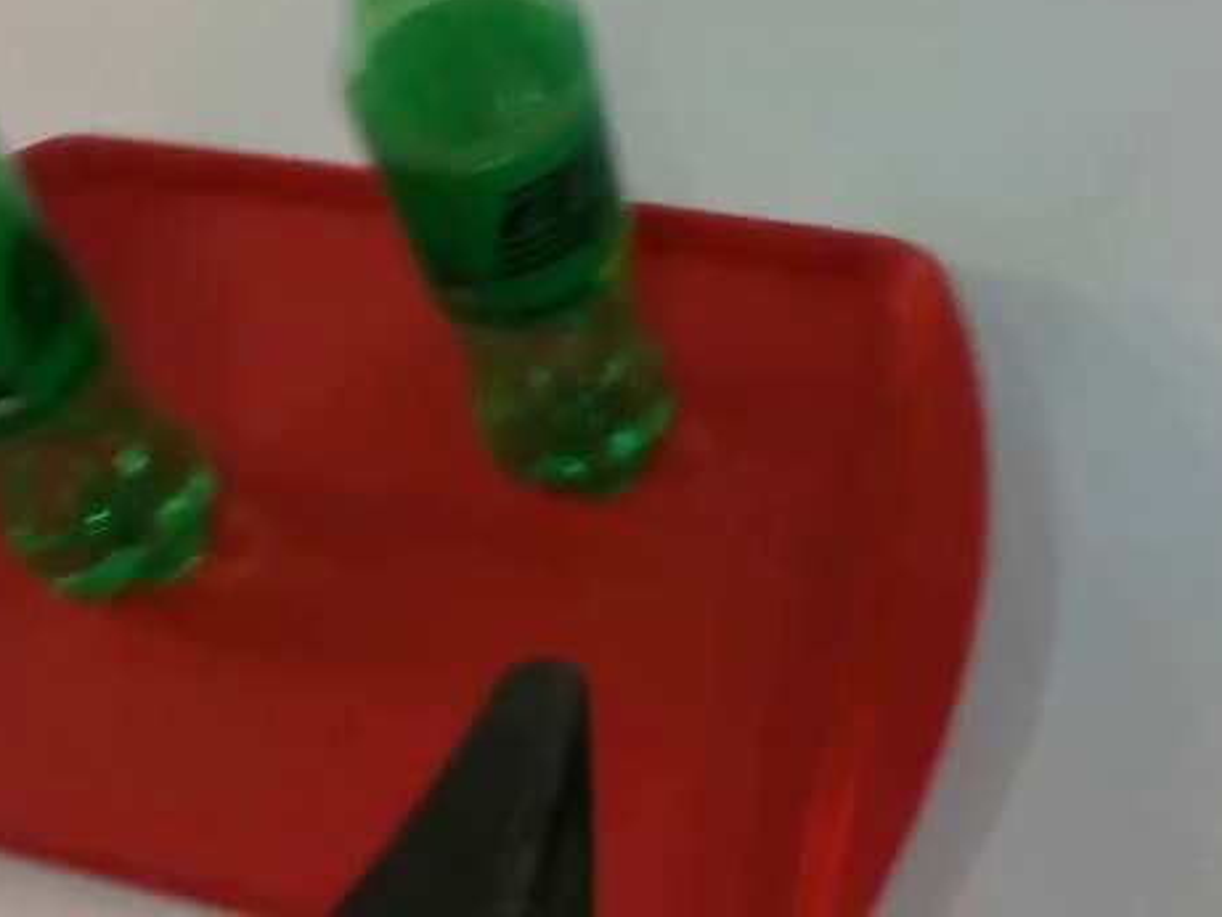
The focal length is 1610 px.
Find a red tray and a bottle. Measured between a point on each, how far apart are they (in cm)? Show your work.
Red tray: at (223, 738), depth ≈ 45.9 cm
Bottle: at (470, 83), depth ≈ 36.5 cm
Offset in the image plane ≈ 18.9 cm
Depth offset = 45.9 - 36.5 = 9.4 cm
Total distance = √(offset in the image plane² + depth offset²) = √(18.9² + 9.4²) = 21.1 cm
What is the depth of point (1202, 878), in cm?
40.8
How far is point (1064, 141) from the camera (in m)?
0.570
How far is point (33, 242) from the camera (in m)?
0.395
